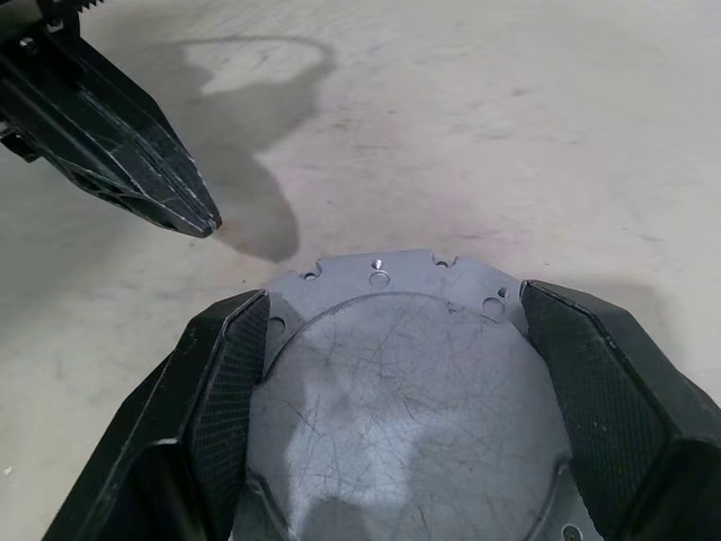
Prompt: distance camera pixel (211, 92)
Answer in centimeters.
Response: Pixel (211, 92) sits about 24.1 cm away.

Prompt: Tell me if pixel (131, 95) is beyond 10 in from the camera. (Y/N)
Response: N.

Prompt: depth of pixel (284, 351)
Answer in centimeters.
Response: I'd say 9.8 cm.

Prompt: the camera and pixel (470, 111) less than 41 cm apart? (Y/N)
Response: Y.

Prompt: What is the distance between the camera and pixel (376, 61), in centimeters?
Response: I'd say 24.3 cm.

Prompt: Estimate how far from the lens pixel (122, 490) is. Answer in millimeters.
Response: That's 55 mm.

